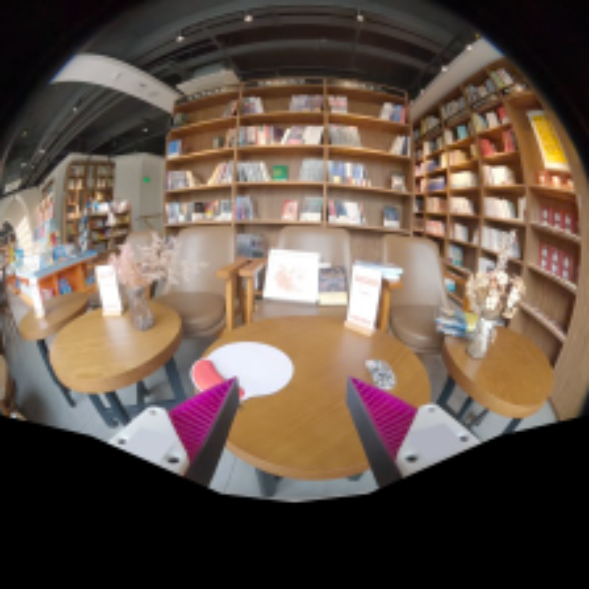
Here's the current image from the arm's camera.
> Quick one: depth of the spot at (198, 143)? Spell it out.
Two hundred seven centimetres.
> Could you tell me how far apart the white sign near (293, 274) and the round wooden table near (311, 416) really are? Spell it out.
Ninety-seven centimetres.
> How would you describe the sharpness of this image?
The image is somewhat soft and low in resolution, so fine details such as small text are not legible.
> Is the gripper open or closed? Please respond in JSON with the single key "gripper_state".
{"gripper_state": "open"}
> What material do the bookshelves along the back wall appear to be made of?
The bookshelves appear to be made of wood.
